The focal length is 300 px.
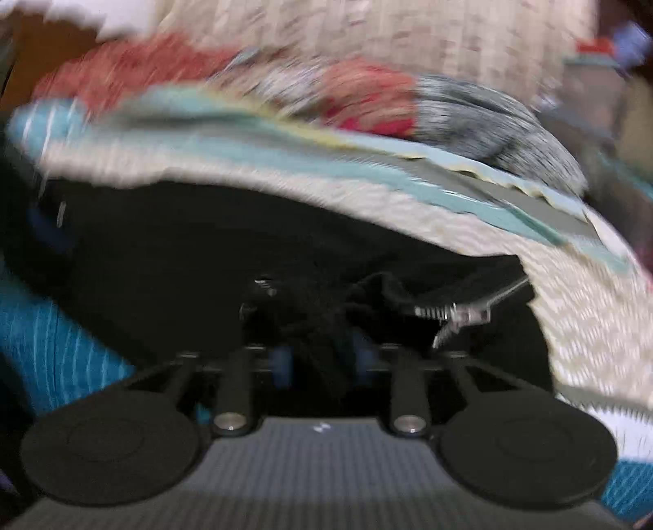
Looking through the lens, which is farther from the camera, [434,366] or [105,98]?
[105,98]

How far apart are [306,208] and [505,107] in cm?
68.1

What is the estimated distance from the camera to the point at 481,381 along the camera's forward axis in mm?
73

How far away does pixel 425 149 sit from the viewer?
574 mm

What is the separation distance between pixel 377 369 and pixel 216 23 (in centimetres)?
160.2

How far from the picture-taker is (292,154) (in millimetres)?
523

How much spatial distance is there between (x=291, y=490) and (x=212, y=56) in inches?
49.14

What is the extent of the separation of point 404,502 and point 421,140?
70.6 cm

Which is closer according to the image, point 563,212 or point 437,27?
point 563,212

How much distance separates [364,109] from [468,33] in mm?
813

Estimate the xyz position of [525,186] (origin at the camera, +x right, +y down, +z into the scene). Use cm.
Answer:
(39.1, -14.8, 48.8)

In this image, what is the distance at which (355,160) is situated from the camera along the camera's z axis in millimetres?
504

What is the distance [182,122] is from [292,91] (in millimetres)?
293

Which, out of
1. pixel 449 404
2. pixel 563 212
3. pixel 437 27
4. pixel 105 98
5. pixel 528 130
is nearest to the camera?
pixel 449 404

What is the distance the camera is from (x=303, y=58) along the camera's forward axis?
844 mm

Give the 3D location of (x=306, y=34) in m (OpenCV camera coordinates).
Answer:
(-0.074, -0.968, 1.034)

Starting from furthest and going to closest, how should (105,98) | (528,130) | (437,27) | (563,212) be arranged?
(437,27)
(105,98)
(528,130)
(563,212)

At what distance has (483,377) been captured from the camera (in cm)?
7.3

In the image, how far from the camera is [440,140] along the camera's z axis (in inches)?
24.71

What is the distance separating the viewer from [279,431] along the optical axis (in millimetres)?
54

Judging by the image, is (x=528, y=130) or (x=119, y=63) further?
(x=119, y=63)

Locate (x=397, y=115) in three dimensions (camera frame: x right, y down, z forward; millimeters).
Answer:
(166, -332, 620)

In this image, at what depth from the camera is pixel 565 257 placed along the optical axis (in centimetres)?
28.8
